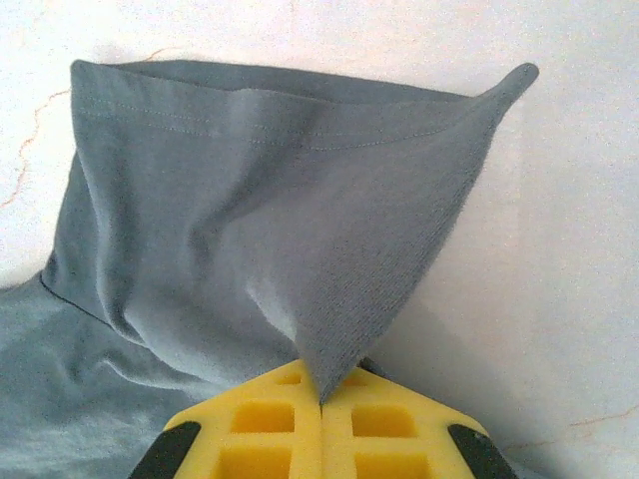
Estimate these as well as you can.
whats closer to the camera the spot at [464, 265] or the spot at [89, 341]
The spot at [464, 265] is nearer.
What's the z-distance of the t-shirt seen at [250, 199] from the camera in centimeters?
Around 17.9 cm.
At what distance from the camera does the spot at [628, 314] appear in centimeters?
Depth: 16.8 cm.
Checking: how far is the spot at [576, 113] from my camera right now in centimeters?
It's roughly 15.7 cm from the lens.
